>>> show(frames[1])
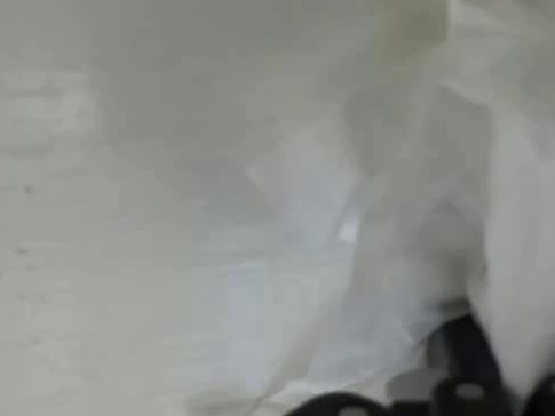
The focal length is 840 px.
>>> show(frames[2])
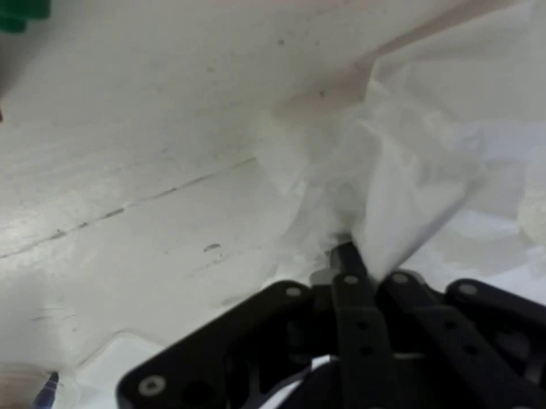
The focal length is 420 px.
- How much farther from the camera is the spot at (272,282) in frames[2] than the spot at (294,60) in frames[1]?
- 4.3 cm.
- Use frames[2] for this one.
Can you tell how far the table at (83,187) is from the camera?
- 13.7 cm.
